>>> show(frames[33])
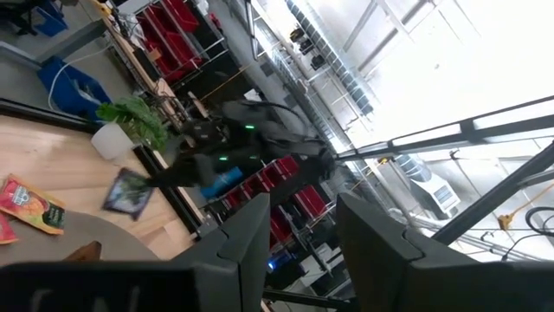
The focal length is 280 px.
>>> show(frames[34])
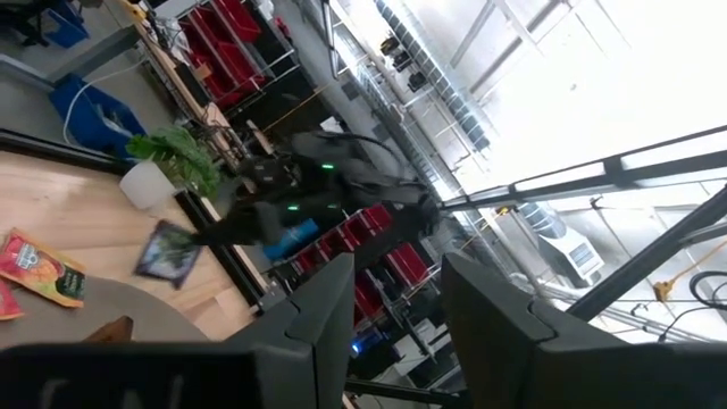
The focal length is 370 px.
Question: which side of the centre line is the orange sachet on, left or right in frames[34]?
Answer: left

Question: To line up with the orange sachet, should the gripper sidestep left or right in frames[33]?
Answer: left

